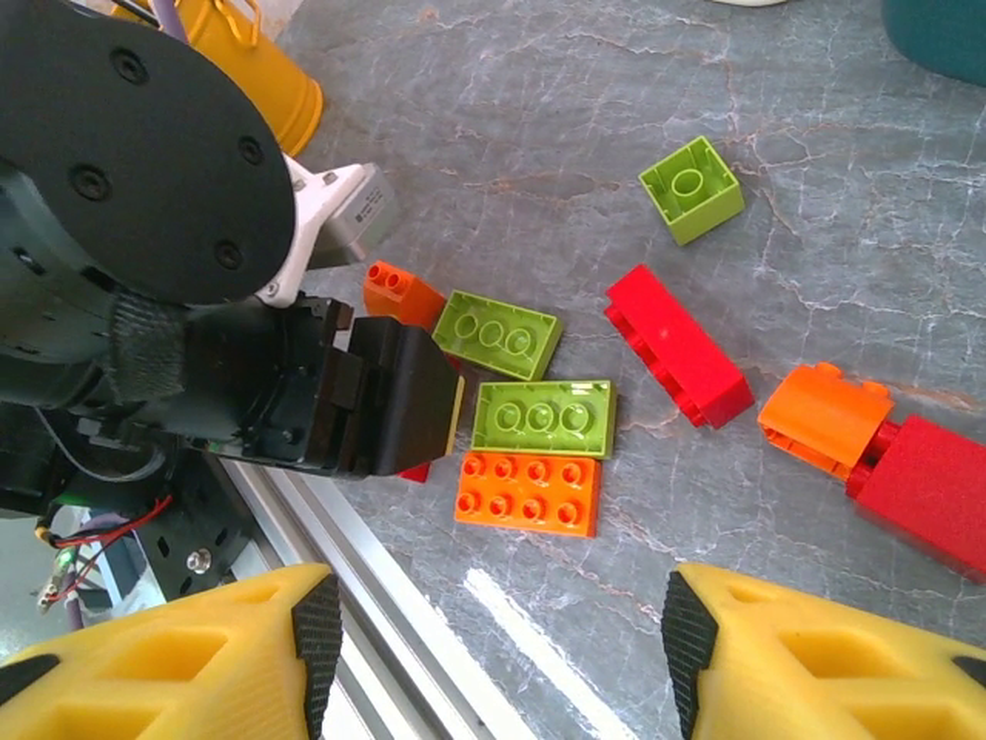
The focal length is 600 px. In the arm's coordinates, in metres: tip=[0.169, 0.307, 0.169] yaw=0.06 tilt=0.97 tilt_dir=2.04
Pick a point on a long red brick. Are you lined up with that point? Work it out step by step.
Long red brick: pixel (678, 344)
Going straight down, the gripper lands at: (712, 609)
Gap right in the image ≈ 0.006 m (measured parallel to the ground, though from here the point appears left of the landing spot)
Gap up in the image ≈ 0.090 m
Image right, in the arm's axes = (cos(yaw), sin(yaw)) = (cos(0.06), sin(0.06)) = (0.998, 0.060)
Image up, in the arm's axes = (-sin(yaw), cos(yaw)) = (-0.060, 0.998)
Move = gap right * image right + gap up * image up = 0.006 * (0.998, 0.060) + 0.090 * (-0.060, 0.998) = (0.001, 0.090) m
Goal = tip + move = (0.169, 0.307) + (0.001, 0.090) = (0.170, 0.397) m
Distance to move = sqrt(0.001^2 + 0.090^2) = 0.090 m
Lined up (within 0.02 m)? 0.090 >= 0.02, so no
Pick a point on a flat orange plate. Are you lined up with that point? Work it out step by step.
Flat orange plate: pixel (529, 494)
Going straight down, the gripper lands at: (712, 609)
Gap right in the image ≈ -0.067 m
Gap up in the image ≈ 0.046 m
Image right, in the arm's axes = (cos(yaw), sin(yaw)) = (cos(0.06), sin(0.06)) = (0.998, 0.060)
Image up, in the arm's axes = (-sin(yaw), cos(yaw)) = (-0.060, 0.998)
Move = gap right * image right + gap up * image up = -0.067 * (0.998, 0.060) + 0.046 * (-0.060, 0.998) = (-0.070, 0.042) m
Goal = tip + move = (0.169, 0.307) + (-0.070, 0.042) = (0.099, 0.349) m
Distance to move = sqrt((-0.070)^2 + 0.042^2) = 0.082 m
Lined up (within 0.02 m)? 0.082 >= 0.02, so no
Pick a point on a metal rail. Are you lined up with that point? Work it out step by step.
Metal rail: pixel (385, 602)
Going straight down, the gripper lands at: (712, 609)
Gap right in the image ≈ -0.149 m
Gap up in the image ≈ 0.004 m
Image right, in the arm's axes = (cos(yaw), sin(yaw)) = (cos(0.06), sin(0.06)) = (0.998, 0.060)
Image up, in the arm's axes = (-sin(yaw), cos(yaw)) = (-0.060, 0.998)
Move = gap right * image right + gap up * image up = -0.149 * (0.998, 0.060) + 0.004 * (-0.060, 0.998) = (-0.149, -0.005) m
Goal = tip + move = (0.169, 0.307) + (-0.149, -0.005) = (0.020, 0.302) m
Distance to move = sqrt((-0.149)^2 + (-0.005)^2) = 0.149 m
Lined up (within 0.02 m)? 0.149 >= 0.02, so no
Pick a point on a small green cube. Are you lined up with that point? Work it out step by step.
Small green cube: pixel (692, 188)
Going straight down, the gripper lands at: (712, 609)
Gap right in the image ≈ 0.017 m (measured parallel to the ground, though from here the point appears left of the landing spot)
Gap up in the image ≈ 0.168 m
Image right, in the arm's axes = (cos(yaw), sin(yaw)) = (cos(0.06), sin(0.06)) = (0.998, 0.060)
Image up, in the arm's axes = (-sin(yaw), cos(yaw)) = (-0.060, 0.998)
Move = gap right * image right + gap up * image up = 0.017 * (0.998, 0.060) + 0.168 * (-0.060, 0.998) = (0.007, 0.169) m
Goal = tip + move = (0.169, 0.307) + (0.007, 0.169) = (0.176, 0.476) m
Distance to move = sqrt(0.007^2 + 0.169^2) = 0.169 m
Lined up (within 0.02 m)? 0.169 >= 0.02, so no
